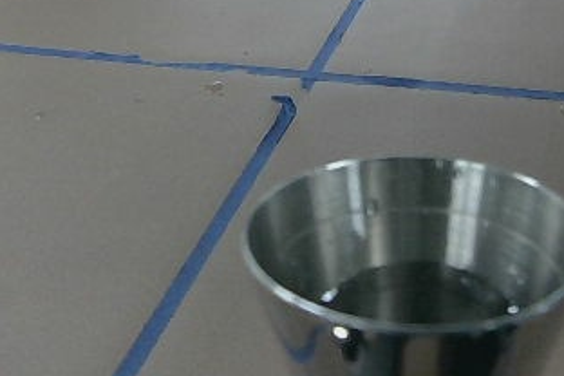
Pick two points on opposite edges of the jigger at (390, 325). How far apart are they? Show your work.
Real size ≈ 5.7 cm
Edge pixels: (272, 325), (559, 325)
Size in the image = 559 - 272 = 287 px
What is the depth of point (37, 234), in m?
0.447
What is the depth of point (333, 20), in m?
0.638
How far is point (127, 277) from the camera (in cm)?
41.3
